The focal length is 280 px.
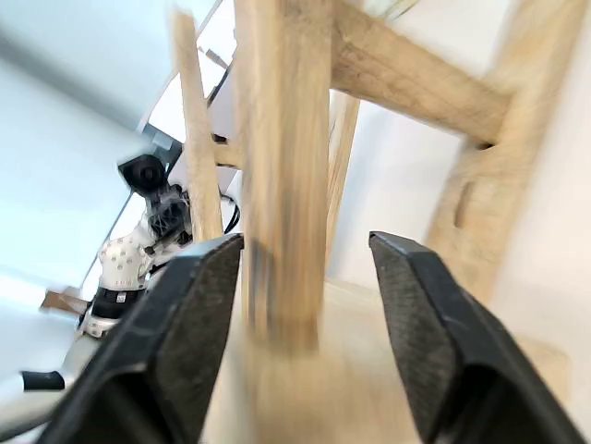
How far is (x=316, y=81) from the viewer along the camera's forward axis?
9.7cm

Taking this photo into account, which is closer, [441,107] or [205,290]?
[205,290]

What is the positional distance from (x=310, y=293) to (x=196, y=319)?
47 mm

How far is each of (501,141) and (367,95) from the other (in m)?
0.095

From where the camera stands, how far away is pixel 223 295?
0.262 ft

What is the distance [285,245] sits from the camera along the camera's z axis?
0.322 ft

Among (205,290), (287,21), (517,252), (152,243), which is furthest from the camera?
(152,243)

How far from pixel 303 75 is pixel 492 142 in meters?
0.138

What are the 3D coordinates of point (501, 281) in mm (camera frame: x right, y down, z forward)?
(105, 27, 148)

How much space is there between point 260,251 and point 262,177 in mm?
26

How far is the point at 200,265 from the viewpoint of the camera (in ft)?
0.231

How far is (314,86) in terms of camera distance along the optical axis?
0.097m

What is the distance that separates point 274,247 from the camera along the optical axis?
0.096 meters

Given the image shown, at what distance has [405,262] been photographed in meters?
0.072

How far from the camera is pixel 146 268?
38.9 cm

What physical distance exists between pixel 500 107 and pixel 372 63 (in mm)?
96

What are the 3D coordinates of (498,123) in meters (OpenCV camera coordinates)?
(0.118, -0.064, 0.168)

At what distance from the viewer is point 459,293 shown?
0.202 feet

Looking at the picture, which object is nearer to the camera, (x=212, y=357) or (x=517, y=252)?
(x=212, y=357)

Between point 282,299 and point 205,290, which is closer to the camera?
point 205,290

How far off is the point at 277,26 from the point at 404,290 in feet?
0.290

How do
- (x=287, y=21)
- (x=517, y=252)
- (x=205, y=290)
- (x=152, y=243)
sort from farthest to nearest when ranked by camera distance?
(x=152, y=243)
(x=517, y=252)
(x=287, y=21)
(x=205, y=290)

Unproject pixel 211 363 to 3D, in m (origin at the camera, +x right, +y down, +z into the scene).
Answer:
(-0.023, 0.035, 0.073)
